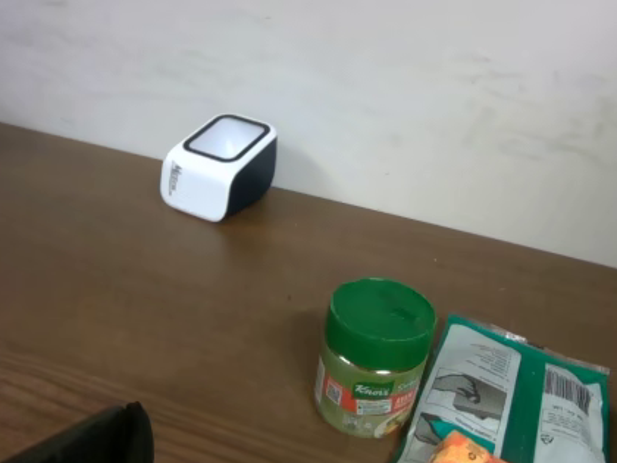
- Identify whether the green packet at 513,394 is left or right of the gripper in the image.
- Right.
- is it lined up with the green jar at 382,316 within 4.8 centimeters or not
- No.
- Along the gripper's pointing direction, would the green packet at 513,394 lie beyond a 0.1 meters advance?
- Yes.
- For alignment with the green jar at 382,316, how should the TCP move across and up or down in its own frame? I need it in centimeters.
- 0.4 centimeters right, 7.2 centimeters down.
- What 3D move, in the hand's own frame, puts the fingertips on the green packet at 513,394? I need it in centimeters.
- 9.8 centimeters right, 15.5 centimeters down, 19.8 centimeters forward.
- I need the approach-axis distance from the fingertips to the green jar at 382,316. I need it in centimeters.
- 16.7 centimeters.
